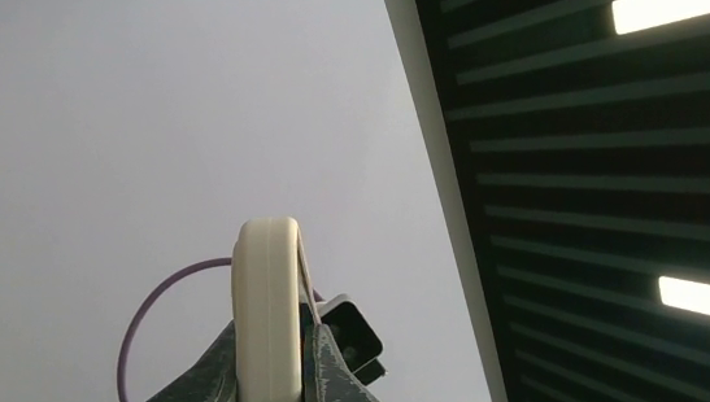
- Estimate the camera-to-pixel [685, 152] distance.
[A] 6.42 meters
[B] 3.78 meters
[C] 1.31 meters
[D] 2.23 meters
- [D] 2.23 meters
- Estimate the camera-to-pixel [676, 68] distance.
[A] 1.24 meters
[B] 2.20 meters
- [B] 2.20 meters
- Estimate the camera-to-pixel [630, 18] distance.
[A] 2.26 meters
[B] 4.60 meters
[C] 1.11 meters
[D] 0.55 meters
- [A] 2.26 meters
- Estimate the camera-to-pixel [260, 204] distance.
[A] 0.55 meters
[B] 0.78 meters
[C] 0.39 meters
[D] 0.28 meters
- [B] 0.78 meters
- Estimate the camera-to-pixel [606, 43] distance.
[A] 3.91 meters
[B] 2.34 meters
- [B] 2.34 meters
